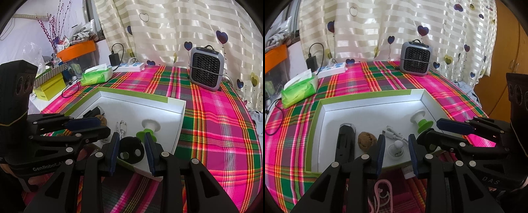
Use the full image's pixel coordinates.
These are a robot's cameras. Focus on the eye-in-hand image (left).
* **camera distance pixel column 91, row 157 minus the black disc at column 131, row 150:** -2 in
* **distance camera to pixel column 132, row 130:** 7 in
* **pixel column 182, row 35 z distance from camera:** 12 in
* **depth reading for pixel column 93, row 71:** 15 in
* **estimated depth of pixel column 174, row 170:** 2 in
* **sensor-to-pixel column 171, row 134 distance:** 7 in
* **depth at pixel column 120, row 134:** 7 in
